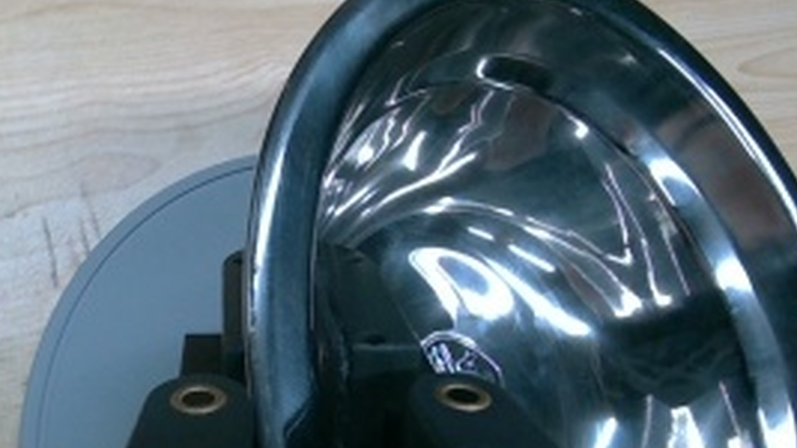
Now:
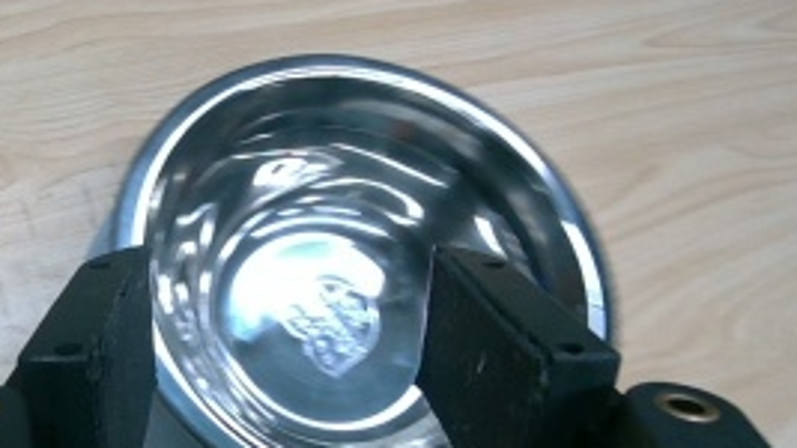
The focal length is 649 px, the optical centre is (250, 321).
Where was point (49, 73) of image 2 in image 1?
[2, 48]
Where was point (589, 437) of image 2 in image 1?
on the gripper
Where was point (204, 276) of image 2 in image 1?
hidden
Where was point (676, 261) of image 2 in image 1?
hidden
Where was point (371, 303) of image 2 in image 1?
hidden
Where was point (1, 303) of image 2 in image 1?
out of view
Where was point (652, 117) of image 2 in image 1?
hidden
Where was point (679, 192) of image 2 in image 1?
hidden
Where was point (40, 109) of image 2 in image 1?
out of view
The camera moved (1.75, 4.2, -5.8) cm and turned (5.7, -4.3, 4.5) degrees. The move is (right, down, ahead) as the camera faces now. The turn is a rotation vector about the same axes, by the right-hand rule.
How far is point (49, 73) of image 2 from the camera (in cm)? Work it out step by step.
In image 1: (2, 48)
Lens distortion: small
Corrected for the turn = (2, 48) rotated by (-5.7, 4.3, -4.5) degrees = (47, 144)
Parallax in y = 144 − 73 = 71 px
Pixels from centre = 144 − 321 = -177 px
Depth = (focal length × move down − pixels from centre × move ahead) ÷ parallax = (649 × 4.2 − (-177) × (-5.8)) ÷ 71 = (2725.8 − 1026.6) ÷ 71 = 1699.2 ÷ 71 = 23.9 cm
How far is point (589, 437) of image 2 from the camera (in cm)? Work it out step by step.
In image 1: it moves with the camera, so can't triangulate
Estimated depth ≈ 8.1 cm
